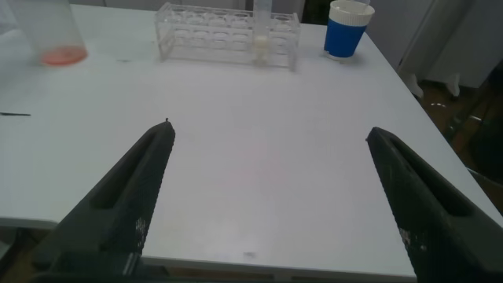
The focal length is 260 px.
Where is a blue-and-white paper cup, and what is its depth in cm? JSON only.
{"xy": [351, 14], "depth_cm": 42.8}
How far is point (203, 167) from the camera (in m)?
0.285
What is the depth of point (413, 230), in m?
0.082
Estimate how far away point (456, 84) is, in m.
1.692
